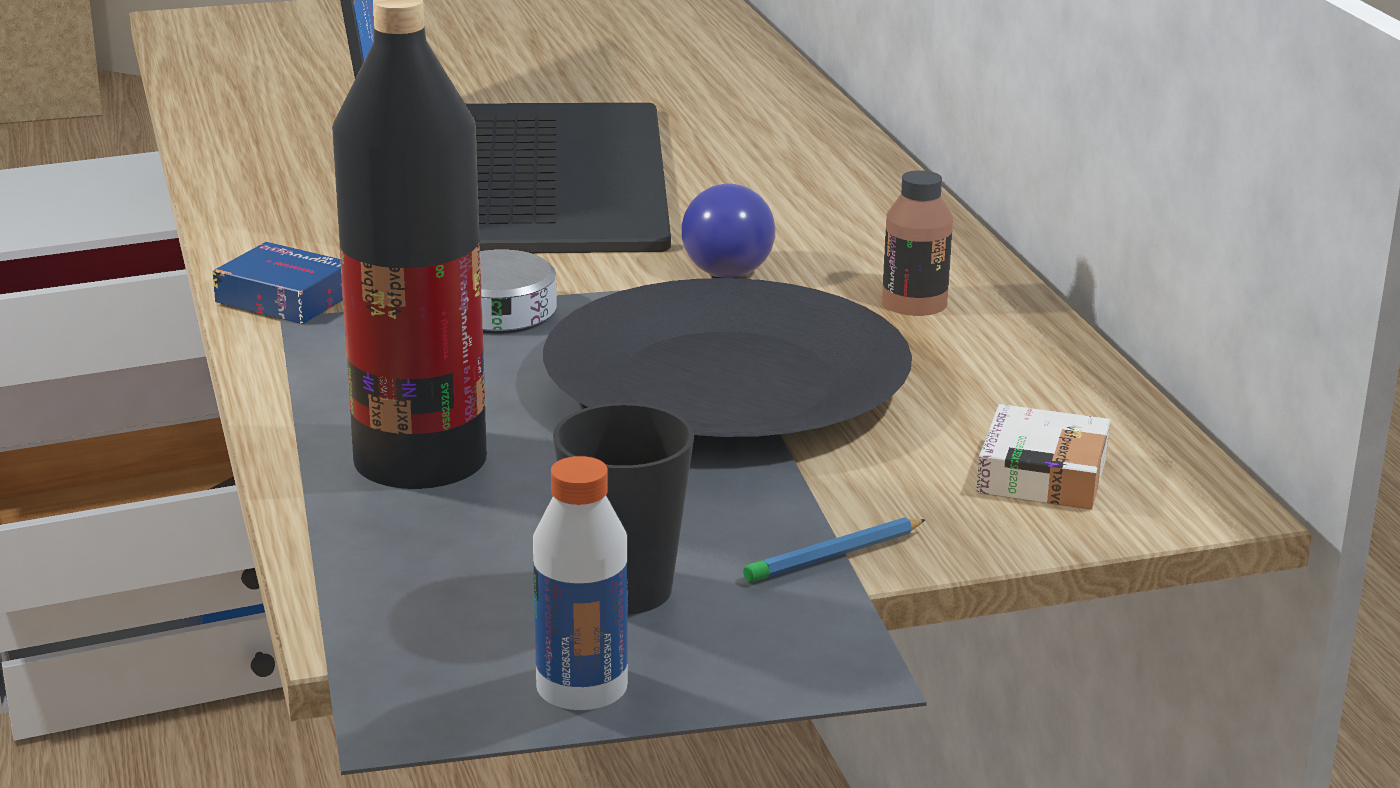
the pencil near (829, 549) distance to camera (metres) ... 1.38
the plate near (730, 355) distance to camera (metres) ... 1.64
the bottle near (580, 590) distance to camera (metres) ... 1.21
the cup near (638, 487) distance to camera (metres) ... 1.28
pixel (417, 386) distance to camera (metres) ... 1.43
pixel (602, 470) distance to camera (metres) ... 1.20
pixel (1024, 347) depth estimate (metres) ... 1.67
